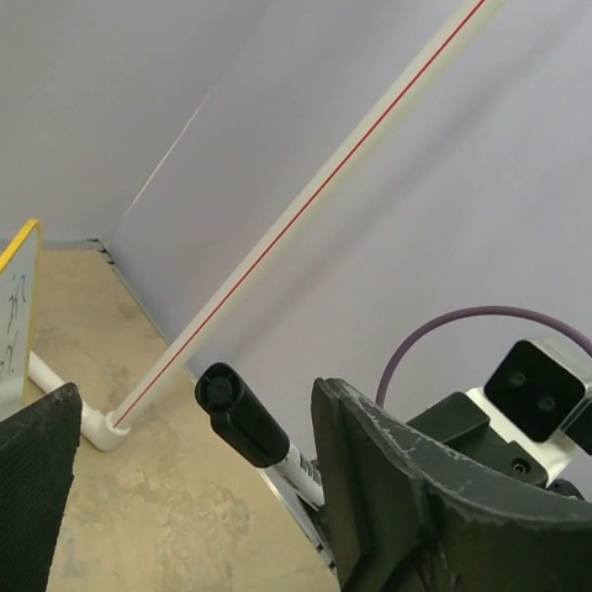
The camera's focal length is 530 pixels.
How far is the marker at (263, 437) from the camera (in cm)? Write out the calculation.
True size ≈ 1.3 cm
Endpoints: (242, 456), (279, 425)
Size in pixels = √((279 − 242)² + (456 − 425)²) = 48 px
Depth = focal length × true size ÷ size in pixels = 530 × 1.3 ÷ 48 = 14.4 cm
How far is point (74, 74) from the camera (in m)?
0.691
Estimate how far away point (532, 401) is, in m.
0.267
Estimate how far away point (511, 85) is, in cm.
64.0
